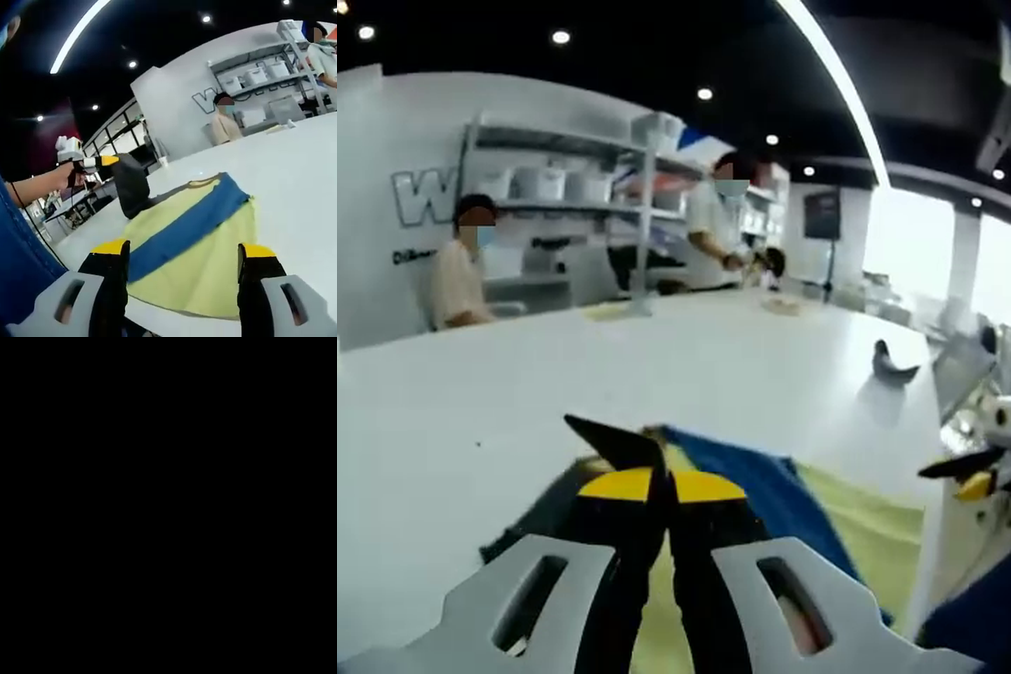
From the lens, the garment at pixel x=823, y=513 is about 0.29 metres away.
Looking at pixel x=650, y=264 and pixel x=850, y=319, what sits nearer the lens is pixel x=850, y=319.
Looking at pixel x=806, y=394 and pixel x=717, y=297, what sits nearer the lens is pixel x=806, y=394.
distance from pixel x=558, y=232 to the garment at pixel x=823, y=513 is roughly 2.90 metres
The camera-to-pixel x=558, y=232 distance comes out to 2.58 metres.
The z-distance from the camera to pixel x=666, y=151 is 2.46 metres.
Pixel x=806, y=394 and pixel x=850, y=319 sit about 1.08 metres from each other.
